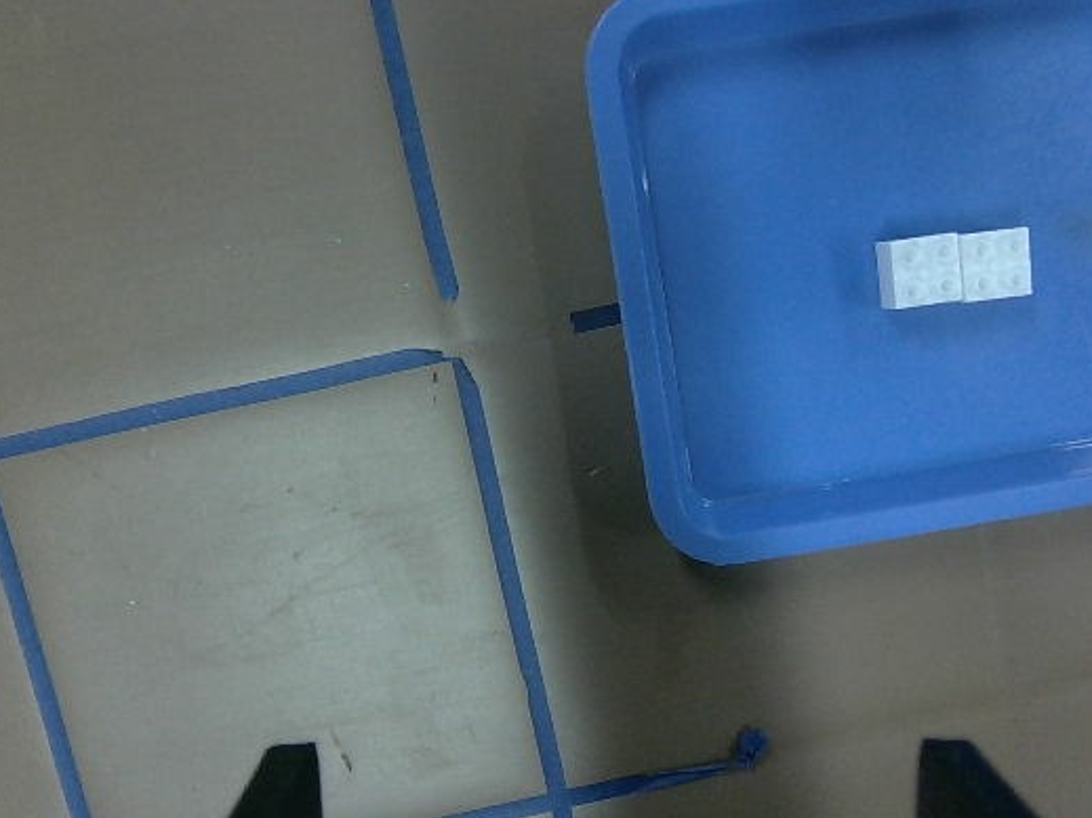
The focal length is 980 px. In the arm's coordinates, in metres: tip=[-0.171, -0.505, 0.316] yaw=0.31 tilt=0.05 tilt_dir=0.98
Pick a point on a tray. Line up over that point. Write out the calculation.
Tray: pixel (819, 421)
Spot straight below the gripper: (553, 464)
Error right in the picture ≈ 0.133 m
Error up in the picture ≈ 0.017 m
Picture right, in the arm's axes = (cos(yaw), sin(yaw)) = (cos(0.31), sin(0.31)) = (0.952, 0.305)
Picture up, in the arm's axes = (-sin(yaw), cos(yaw)) = (-0.305, 0.952)
Move = error right × picture right + error up × picture up = 0.133 × (0.952, 0.305) + 0.017 × (-0.305, 0.952) = (0.121, 0.057) m
New position = tip + move = (-0.171, -0.505) + (0.121, 0.057) = (-0.050, -0.448) m
Length of the move = √(0.121² + 0.057²) = 0.134 m
Already lined up (within 0.02 m)? 0.134 ≥ 0.02, so no
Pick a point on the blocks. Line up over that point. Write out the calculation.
Blocks: pixel (954, 272)
Spot straight below the gripper: (553, 464)
Error right in the picture ≈ 0.190 m
Error up in the picture ≈ 0.088 m
Picture right, in the arm's axes = (cos(yaw), sin(yaw)) = (cos(0.31), sin(0.31)) = (0.952, 0.305)
Picture up, in the arm's axes = (-sin(yaw), cos(yaw)) = (-0.305, 0.952)
Move = error right × picture right + error up × picture up = 0.190 × (0.952, 0.305) + 0.088 × (-0.305, 0.952) = (0.154, 0.142) m
New position = tip + move = (-0.171, -0.505) + (0.154, 0.142) = (-0.017, -0.363) m
Length of the move = √(0.154² + 0.142²) = 0.209 m
Already lined up (within 0.02 m)? 0.209 ≥ 0.02, so no
